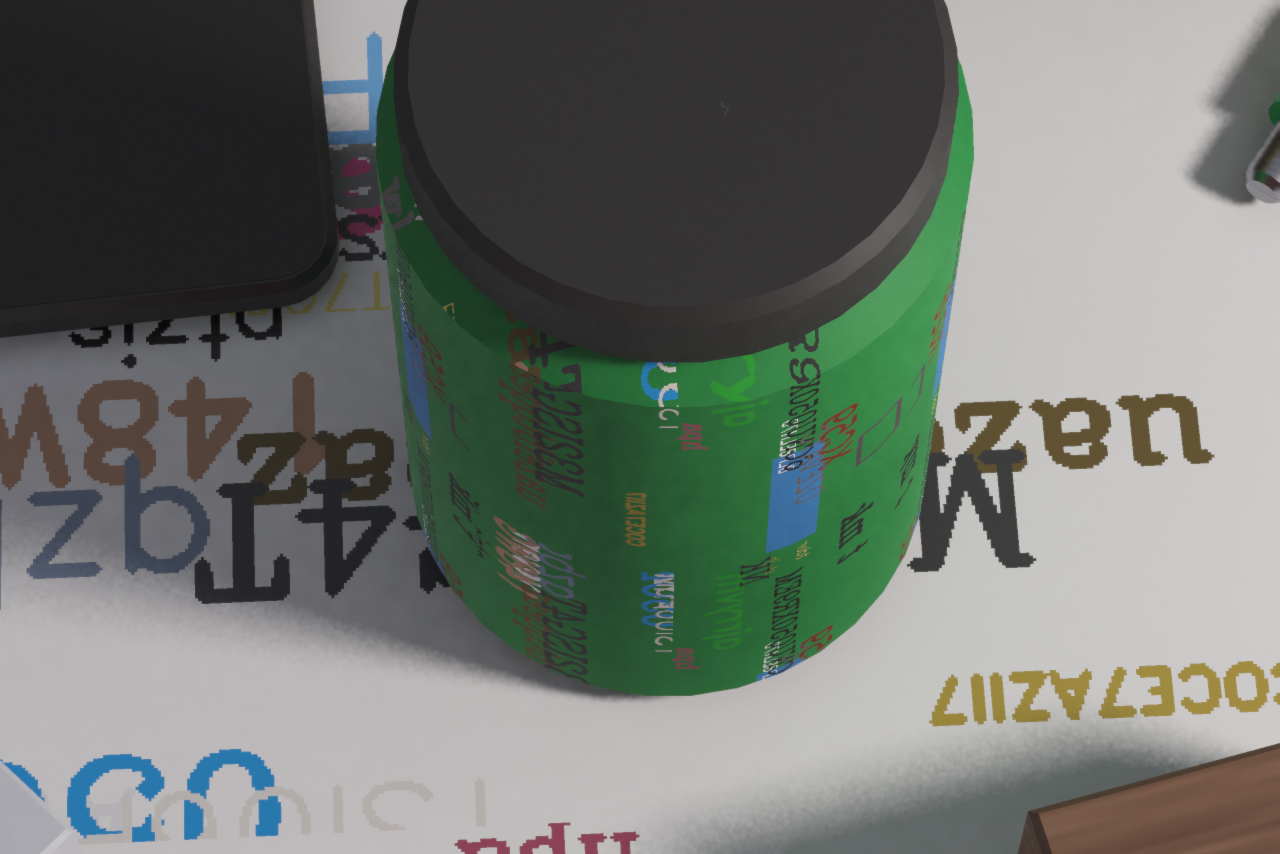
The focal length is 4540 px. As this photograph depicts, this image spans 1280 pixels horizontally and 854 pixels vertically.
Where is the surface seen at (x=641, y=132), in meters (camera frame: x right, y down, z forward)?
(0.000, -0.039, 0.599)

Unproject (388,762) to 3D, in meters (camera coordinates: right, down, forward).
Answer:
(-0.039, 0.052, 0.706)

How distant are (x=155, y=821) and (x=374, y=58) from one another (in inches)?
5.41

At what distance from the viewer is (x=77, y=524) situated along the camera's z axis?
722 millimetres

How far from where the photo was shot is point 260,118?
29.24 inches

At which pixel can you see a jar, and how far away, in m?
(671, 316), 0.589 m

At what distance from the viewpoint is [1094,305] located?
738mm

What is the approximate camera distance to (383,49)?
2.485 ft

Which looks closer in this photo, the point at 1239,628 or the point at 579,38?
the point at 579,38

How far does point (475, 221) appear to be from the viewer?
594mm

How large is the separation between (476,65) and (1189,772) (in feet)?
0.492

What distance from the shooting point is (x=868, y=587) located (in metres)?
0.700

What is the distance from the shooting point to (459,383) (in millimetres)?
629

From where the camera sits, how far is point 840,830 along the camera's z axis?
70.1 centimetres

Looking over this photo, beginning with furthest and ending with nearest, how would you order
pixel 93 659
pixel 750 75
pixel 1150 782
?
pixel 93 659, pixel 1150 782, pixel 750 75

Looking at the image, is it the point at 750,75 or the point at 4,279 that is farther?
the point at 4,279

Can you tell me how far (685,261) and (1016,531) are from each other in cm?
14.6

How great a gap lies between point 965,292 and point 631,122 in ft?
0.494
